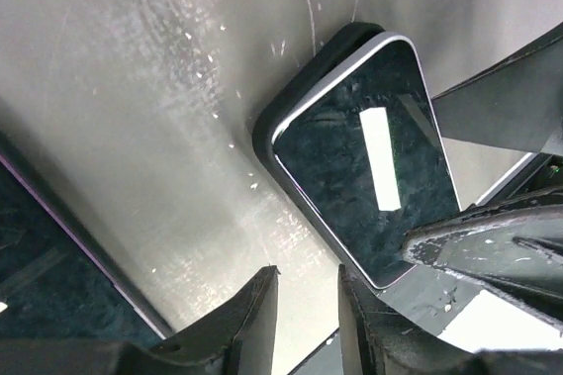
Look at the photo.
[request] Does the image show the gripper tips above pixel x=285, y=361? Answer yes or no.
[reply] yes
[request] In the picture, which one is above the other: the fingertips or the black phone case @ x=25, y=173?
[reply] the black phone case @ x=25, y=173
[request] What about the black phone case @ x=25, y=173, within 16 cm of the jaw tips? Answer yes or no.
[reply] yes
